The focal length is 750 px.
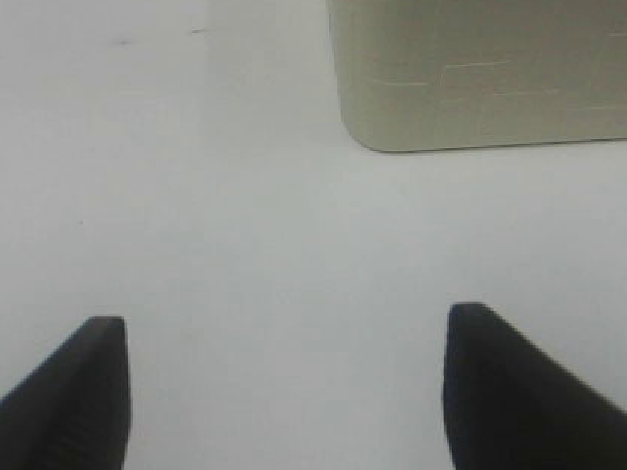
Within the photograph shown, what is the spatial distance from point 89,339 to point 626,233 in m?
0.38

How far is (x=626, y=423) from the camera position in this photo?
8.7 centimetres

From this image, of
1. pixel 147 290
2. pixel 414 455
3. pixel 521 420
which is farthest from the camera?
pixel 147 290

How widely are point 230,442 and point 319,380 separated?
5.2 centimetres

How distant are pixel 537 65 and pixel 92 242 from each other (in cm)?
26.0

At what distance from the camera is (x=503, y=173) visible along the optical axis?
452 mm

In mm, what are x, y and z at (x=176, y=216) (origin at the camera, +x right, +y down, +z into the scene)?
(-80, -10, 435)

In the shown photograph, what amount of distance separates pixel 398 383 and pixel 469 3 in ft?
0.61

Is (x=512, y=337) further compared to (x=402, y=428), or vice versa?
(x=402, y=428)

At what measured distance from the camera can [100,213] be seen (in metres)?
0.44

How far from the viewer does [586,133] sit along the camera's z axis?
45.1 centimetres

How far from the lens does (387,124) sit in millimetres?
431

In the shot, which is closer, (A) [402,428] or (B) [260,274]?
(A) [402,428]

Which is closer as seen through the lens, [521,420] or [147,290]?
[521,420]

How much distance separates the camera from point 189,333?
395 mm

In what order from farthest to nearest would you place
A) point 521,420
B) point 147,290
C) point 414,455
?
point 147,290, point 414,455, point 521,420

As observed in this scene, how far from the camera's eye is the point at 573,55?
1.273ft

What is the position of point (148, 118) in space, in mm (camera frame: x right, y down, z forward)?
(-106, -75, 478)

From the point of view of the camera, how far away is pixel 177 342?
392mm

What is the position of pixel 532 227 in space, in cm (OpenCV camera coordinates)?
(12.2, -0.5, 43.0)

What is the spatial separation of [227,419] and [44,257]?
142 mm

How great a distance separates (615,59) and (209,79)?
0.25 m

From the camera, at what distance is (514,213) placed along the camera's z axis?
436mm
